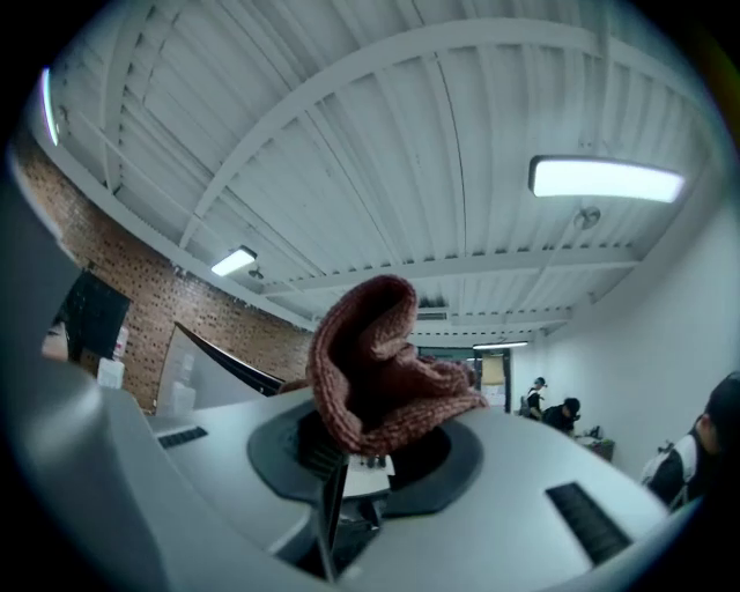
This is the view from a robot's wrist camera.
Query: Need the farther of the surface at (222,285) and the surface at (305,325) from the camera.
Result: the surface at (305,325)
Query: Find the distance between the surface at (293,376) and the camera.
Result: 3.57 m
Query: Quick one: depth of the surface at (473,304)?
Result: 2.54 m
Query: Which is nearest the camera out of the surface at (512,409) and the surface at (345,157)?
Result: the surface at (345,157)
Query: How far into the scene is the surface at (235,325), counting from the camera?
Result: 2.62 m
